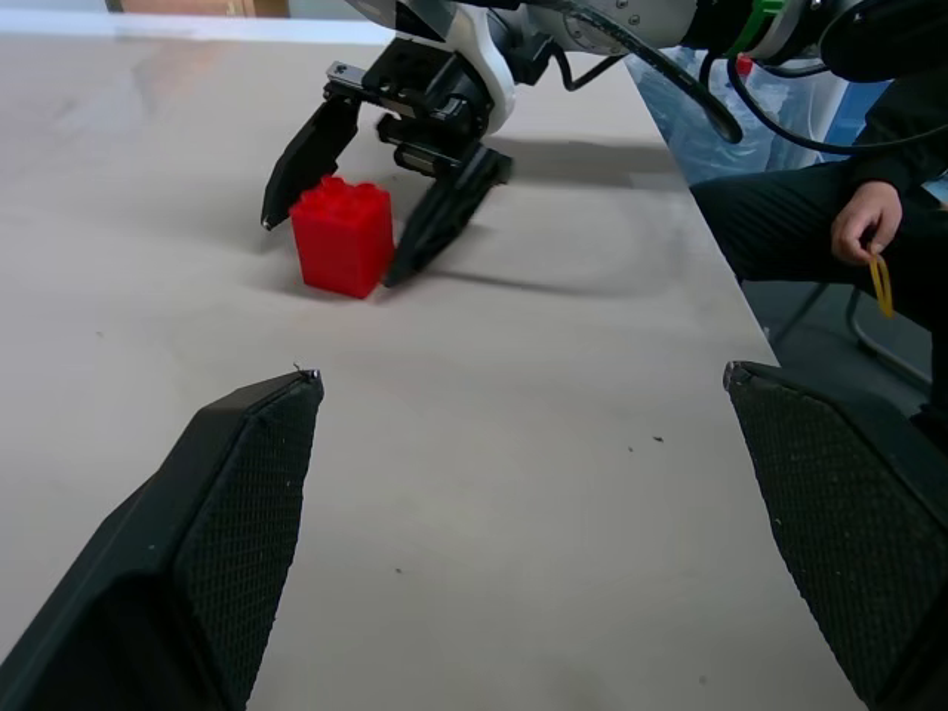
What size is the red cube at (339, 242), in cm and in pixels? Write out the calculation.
Actual size ≈ 4.6 cm
Edges: (330, 290), (351, 186)
Size in the image = √((351 − 330)² + (290 − 186)²) = 106 px
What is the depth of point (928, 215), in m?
0.885
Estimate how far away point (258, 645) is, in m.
0.073
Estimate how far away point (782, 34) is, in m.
0.310
